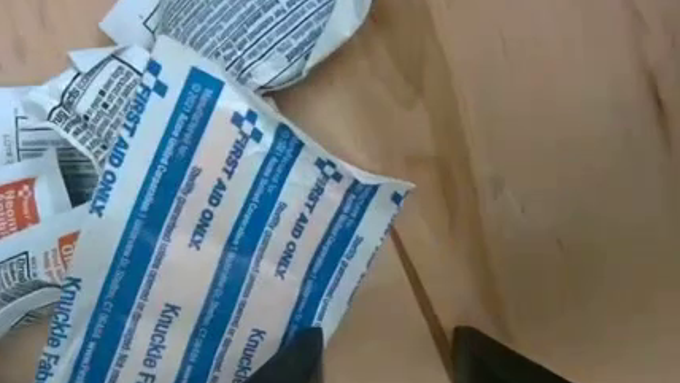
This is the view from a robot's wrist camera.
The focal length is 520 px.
In the gripper's forward direction, the gap from the tips to the packet seen at <266, 29> measures 9 mm.
To center the packet seen at <266, 29> on the tool axis, the gripper moves 26 mm left and 64 mm up.
